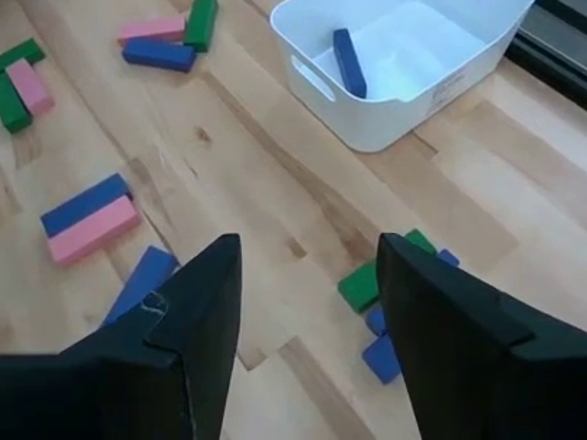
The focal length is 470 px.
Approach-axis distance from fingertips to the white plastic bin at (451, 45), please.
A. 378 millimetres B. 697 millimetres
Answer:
A
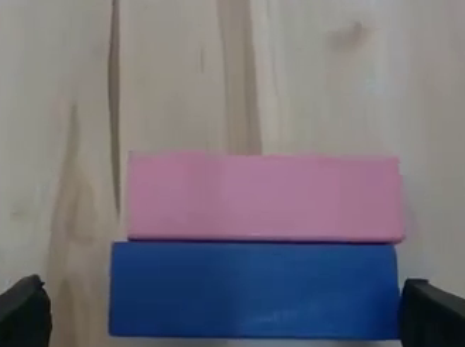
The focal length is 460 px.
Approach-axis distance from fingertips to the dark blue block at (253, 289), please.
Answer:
8 millimetres
